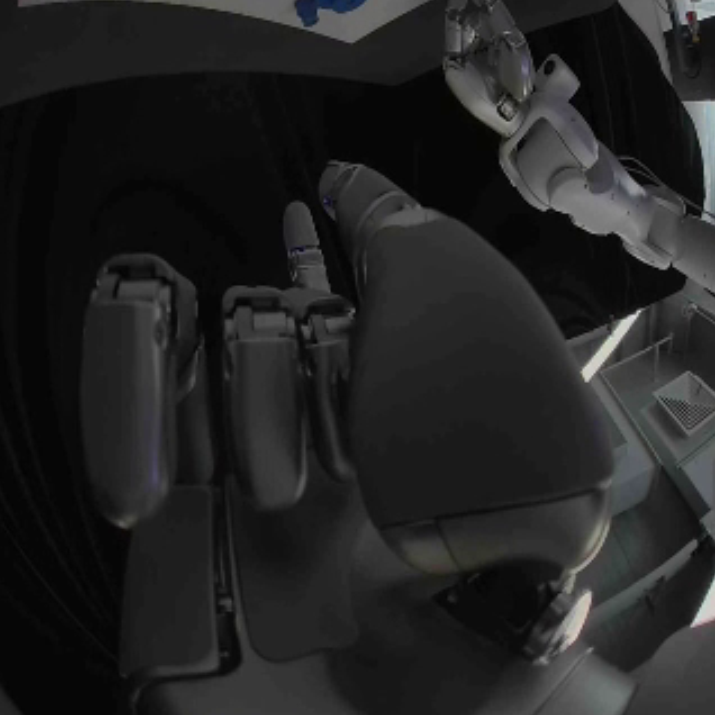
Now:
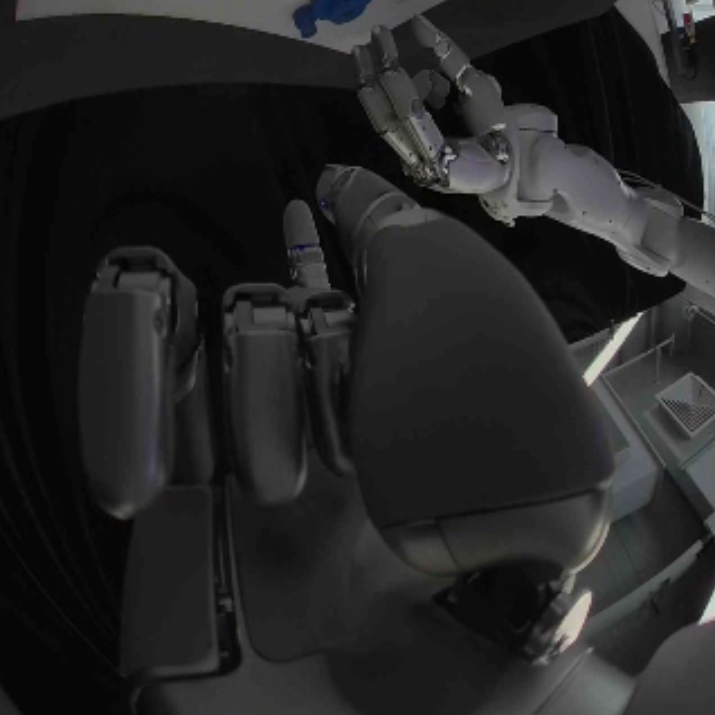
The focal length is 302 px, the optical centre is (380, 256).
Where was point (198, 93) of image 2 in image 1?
[200, 81]
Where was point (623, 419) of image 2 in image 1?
[621, 415]
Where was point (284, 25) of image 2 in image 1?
[286, 14]
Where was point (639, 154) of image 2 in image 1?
[641, 150]
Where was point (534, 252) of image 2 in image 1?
[533, 247]
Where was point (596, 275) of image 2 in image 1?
[596, 271]
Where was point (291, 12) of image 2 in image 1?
[293, 0]
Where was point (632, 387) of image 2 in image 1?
[630, 384]
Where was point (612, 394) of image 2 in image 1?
[610, 391]
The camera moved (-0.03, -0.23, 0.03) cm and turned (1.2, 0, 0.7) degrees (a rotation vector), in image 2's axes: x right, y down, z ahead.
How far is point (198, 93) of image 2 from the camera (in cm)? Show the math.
Match in image 1: (200, 81)
Lens distortion: too large to triangulate
Estimated depth ≈ 31.5 cm
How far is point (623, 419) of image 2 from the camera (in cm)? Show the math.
Match in image 1: (621, 415)
Lens distortion: too large to triangulate
Estimated depth ≈ 187.5 cm
